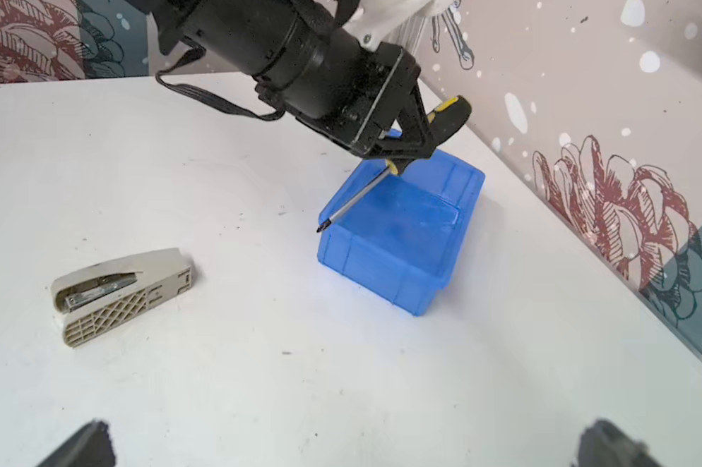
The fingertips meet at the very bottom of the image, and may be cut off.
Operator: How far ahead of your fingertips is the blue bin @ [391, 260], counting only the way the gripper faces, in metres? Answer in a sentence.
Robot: The axial distance from the jaws to the blue bin @ [391, 260] is 0.294 m.
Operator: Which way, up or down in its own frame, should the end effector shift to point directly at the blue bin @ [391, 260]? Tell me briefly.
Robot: You'd move down.
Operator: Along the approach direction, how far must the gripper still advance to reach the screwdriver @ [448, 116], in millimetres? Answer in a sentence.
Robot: The forward offset of the screwdriver @ [448, 116] from the gripper's fingertips along the gripper's axis is 294 mm.
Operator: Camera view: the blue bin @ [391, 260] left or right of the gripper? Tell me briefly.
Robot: Measured against the claw, the blue bin @ [391, 260] lies right.
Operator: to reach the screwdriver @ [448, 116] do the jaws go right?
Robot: yes
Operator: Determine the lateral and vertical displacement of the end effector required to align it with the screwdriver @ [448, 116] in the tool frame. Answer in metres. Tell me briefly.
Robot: Move the gripper 0.077 m right and 0.040 m down.
